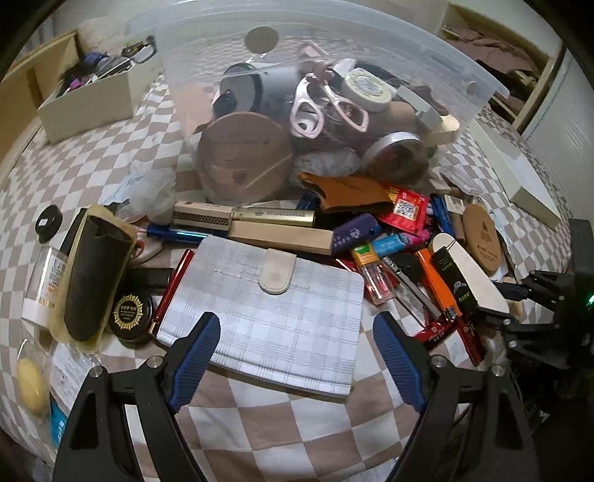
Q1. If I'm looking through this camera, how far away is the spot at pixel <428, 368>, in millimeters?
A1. approx. 64 millimeters

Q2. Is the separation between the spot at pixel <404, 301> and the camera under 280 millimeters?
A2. yes

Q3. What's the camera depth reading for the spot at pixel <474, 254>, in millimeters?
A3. approx. 209 millimeters

